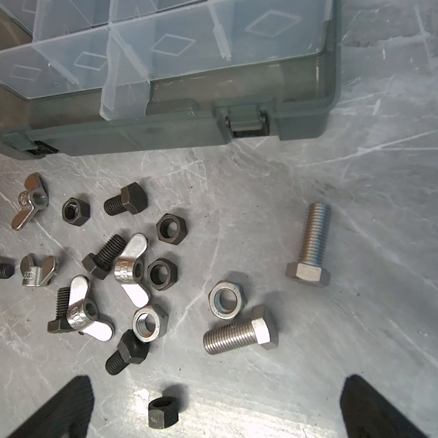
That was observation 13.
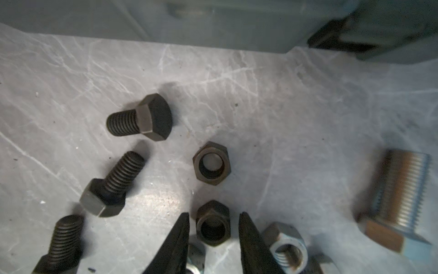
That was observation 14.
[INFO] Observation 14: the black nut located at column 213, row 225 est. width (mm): 20
